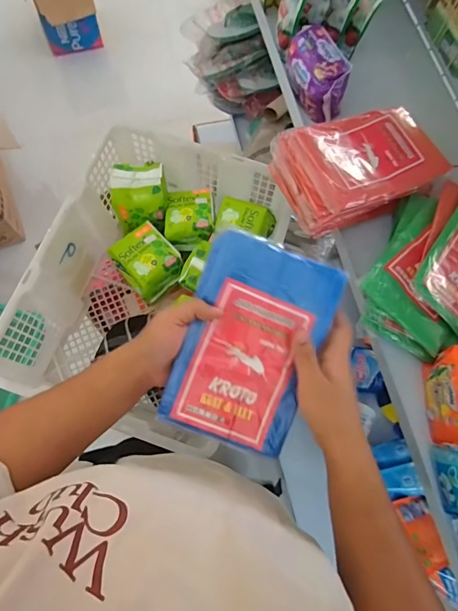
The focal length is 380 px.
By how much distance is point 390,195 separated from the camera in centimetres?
53.8

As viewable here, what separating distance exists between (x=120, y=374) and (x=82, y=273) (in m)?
0.39

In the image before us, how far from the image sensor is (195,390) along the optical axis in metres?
0.38

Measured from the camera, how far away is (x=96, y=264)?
0.75m

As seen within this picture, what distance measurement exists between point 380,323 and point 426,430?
0.485ft

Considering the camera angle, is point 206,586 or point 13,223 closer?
point 206,586

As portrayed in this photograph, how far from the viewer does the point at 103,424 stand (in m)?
0.39

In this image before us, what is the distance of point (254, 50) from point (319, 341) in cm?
91.3

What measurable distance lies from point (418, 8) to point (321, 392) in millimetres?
810

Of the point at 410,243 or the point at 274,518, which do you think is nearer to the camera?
the point at 274,518

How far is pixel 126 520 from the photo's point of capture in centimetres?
26.2

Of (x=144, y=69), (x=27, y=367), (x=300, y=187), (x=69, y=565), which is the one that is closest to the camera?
(x=69, y=565)

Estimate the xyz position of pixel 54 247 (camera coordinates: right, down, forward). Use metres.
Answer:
(-0.276, -0.092, 0.605)

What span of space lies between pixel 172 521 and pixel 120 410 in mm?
144

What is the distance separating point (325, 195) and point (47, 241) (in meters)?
0.42

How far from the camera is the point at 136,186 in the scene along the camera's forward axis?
67.9 cm

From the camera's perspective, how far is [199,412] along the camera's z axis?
0.38 m

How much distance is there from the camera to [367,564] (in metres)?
0.33

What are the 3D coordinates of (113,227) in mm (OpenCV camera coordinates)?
(-228, -153, 755)

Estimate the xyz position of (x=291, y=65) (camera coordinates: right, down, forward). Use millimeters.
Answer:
(100, -383, 614)

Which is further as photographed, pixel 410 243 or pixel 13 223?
pixel 13 223

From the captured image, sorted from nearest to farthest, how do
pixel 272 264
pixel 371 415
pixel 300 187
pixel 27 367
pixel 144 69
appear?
pixel 272 264
pixel 300 187
pixel 27 367
pixel 371 415
pixel 144 69

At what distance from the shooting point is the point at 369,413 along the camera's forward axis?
0.84 m
